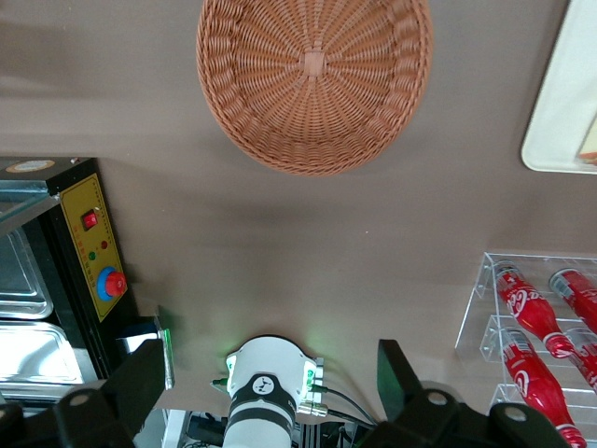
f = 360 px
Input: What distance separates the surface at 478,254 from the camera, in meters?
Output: Looks like 0.616 meters.
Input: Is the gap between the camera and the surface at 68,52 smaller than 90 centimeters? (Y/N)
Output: Y
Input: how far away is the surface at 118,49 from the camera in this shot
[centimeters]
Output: About 50.9 centimeters from the camera.
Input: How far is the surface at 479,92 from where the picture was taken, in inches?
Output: Approximately 19.8 inches.
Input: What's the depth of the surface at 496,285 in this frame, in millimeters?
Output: The camera is 594 millimeters from the surface at 496,285.
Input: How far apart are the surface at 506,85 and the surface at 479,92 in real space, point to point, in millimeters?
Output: Around 35 millimeters, point to point.
